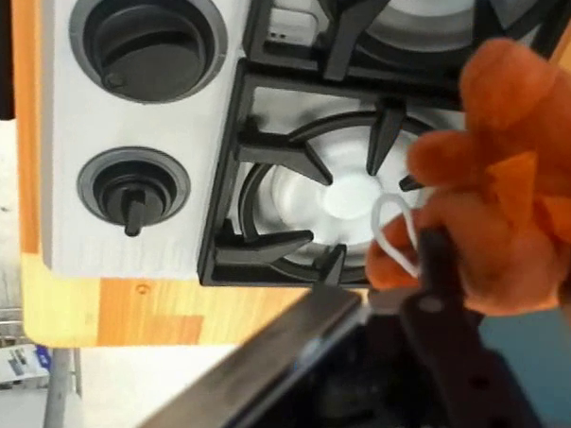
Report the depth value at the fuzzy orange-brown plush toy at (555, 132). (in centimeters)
14.6 cm
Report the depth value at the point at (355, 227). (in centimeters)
39.0 cm
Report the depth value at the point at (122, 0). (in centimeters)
27.2 cm
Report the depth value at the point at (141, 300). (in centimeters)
43.6 cm
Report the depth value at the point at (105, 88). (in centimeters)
28.8 cm
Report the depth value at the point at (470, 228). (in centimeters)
14.5 cm
